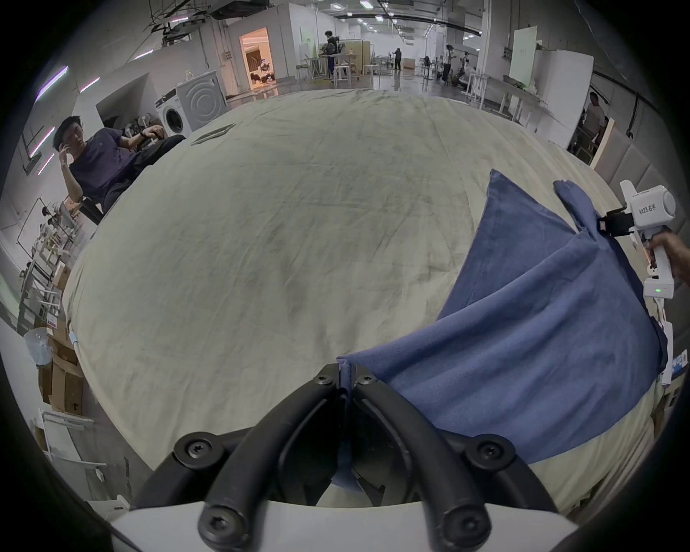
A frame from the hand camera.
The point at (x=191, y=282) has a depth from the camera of 165mm.
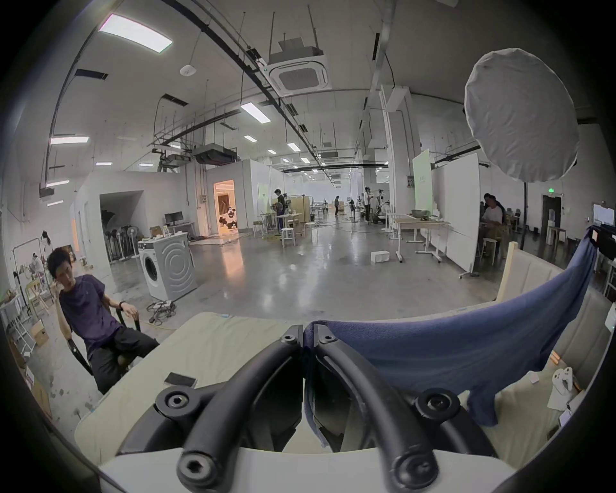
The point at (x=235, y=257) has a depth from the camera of 4019mm.
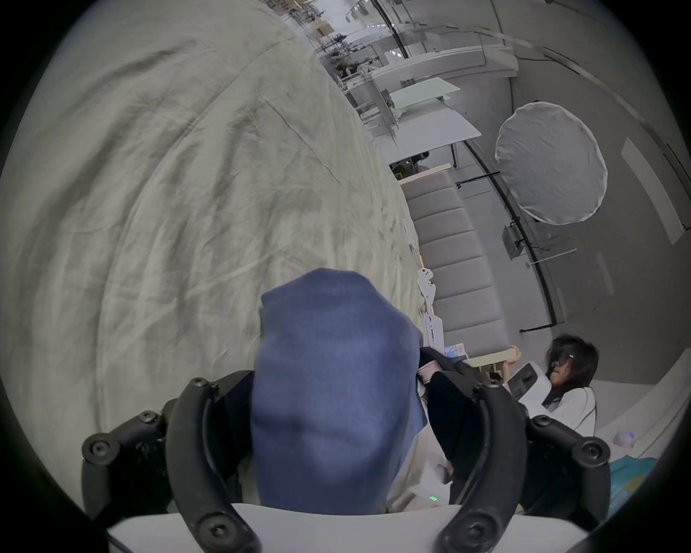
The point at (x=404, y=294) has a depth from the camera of 498mm.
